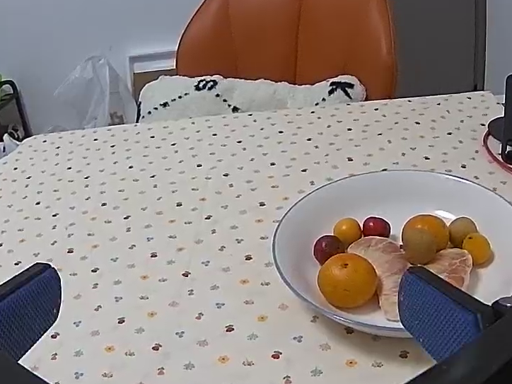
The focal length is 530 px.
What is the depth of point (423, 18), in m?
1.855
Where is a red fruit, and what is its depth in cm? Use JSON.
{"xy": [327, 245], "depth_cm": 41.4}
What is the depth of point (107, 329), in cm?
39.3
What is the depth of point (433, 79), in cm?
194.9
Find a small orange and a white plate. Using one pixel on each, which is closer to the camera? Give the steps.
Small orange: pixel (346, 276), depth: about 36.2 cm
White plate: pixel (390, 194), depth: about 47.1 cm
Compare the depths: 36.2 < 47.1
Closer: small orange
